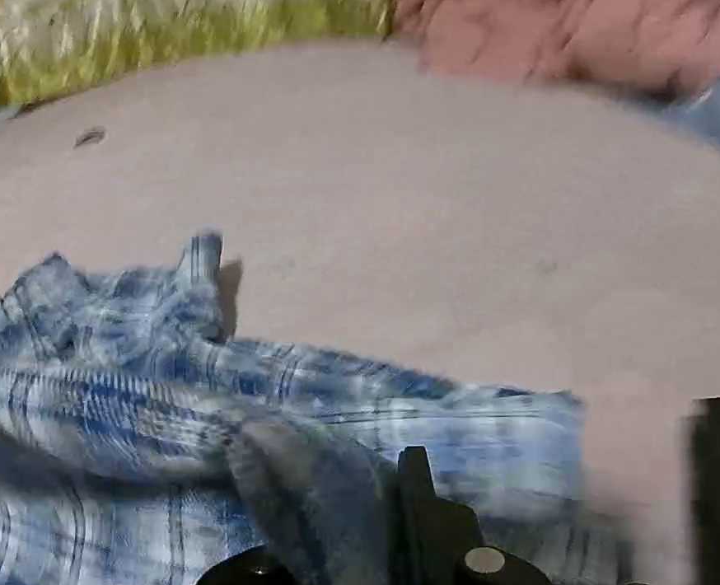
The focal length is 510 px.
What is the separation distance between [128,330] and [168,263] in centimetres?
10.6

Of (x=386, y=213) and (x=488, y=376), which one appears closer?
(x=488, y=376)

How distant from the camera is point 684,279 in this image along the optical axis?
1.029 ft

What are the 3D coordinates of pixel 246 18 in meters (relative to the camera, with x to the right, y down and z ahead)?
(-0.282, -0.687, 1.113)

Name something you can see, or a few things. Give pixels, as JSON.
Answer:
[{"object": "shirt", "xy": [86, 402]}]

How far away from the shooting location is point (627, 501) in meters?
0.186

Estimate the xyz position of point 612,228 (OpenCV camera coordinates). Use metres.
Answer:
(0.204, -0.055, 0.374)

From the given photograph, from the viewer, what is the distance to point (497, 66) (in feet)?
2.562

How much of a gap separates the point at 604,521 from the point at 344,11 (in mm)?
1176

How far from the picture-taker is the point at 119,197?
514 mm

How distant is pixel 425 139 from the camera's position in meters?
0.555

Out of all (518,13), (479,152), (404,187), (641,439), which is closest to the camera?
(641,439)

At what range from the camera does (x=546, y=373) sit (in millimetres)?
255

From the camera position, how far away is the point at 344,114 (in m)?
0.653

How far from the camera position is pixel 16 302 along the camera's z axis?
1.051ft

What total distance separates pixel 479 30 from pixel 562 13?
6.36 inches

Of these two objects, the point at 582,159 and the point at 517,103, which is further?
the point at 517,103
